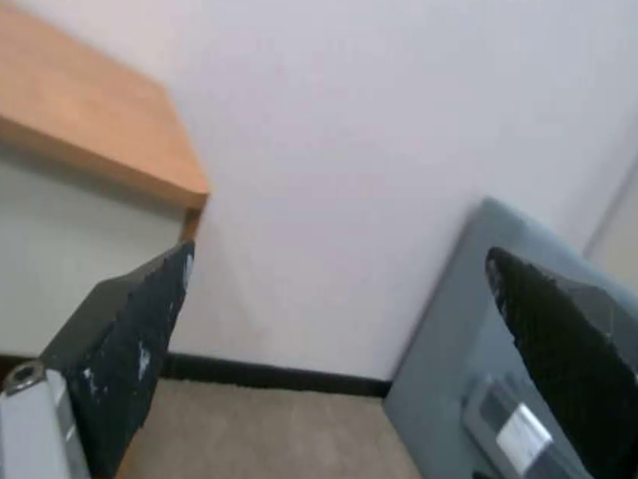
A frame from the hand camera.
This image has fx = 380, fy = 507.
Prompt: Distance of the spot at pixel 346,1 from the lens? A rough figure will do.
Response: approximately 26 inches

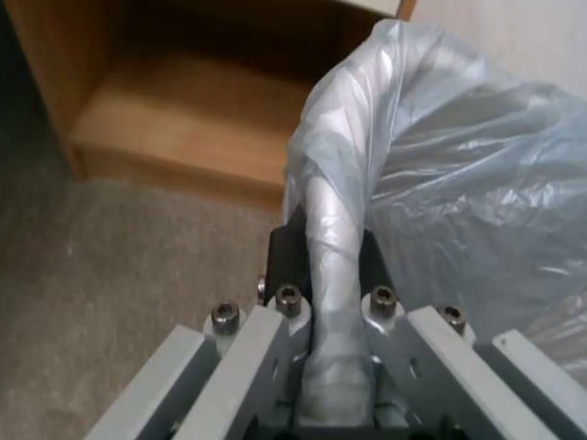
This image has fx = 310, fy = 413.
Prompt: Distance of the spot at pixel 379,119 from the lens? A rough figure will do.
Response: approximately 5 inches

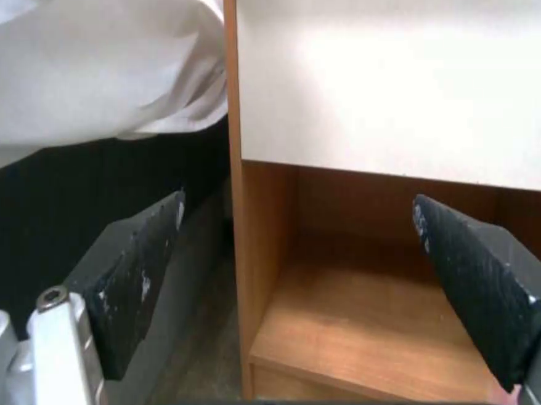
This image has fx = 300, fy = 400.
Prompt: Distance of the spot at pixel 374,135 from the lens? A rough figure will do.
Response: approximately 11 inches

